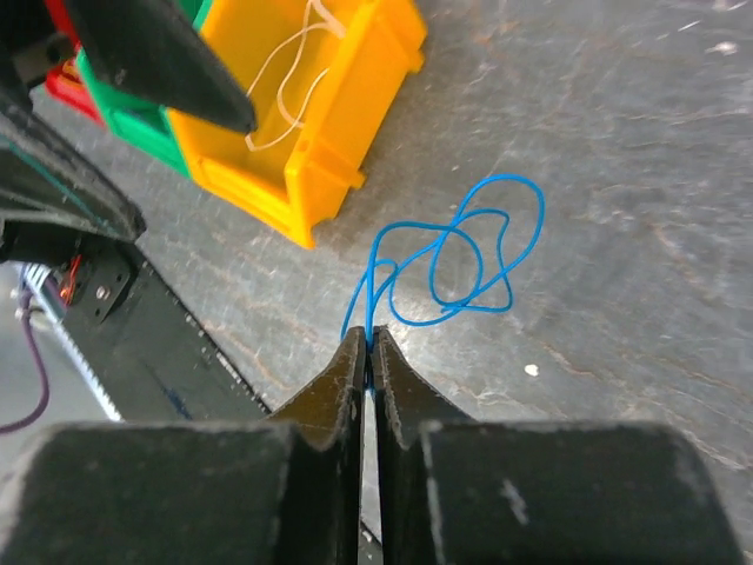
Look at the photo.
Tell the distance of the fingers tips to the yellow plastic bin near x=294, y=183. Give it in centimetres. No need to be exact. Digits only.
15

